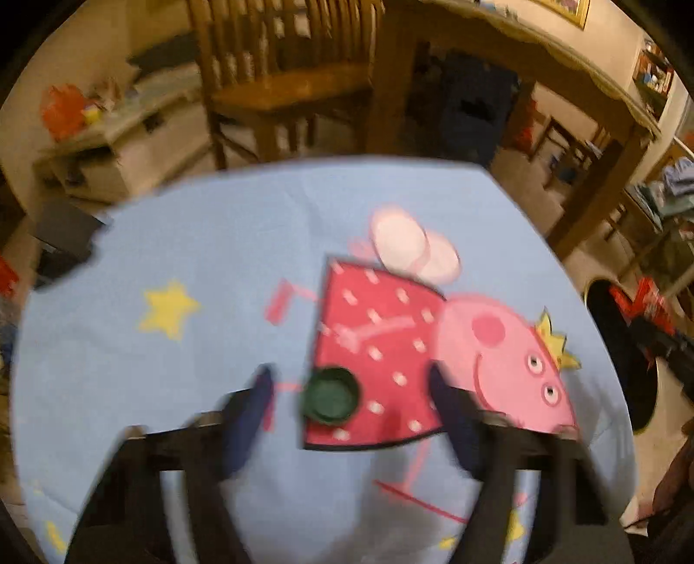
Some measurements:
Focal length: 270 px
Q: Find the dark green bottle cap. Give the pixel, then the depth in mm.
A: column 328, row 395, 142 mm
Q: Am I right that the spot at column 434, row 261 is closer to the camera than the spot at column 245, row 368, or not?
A: no
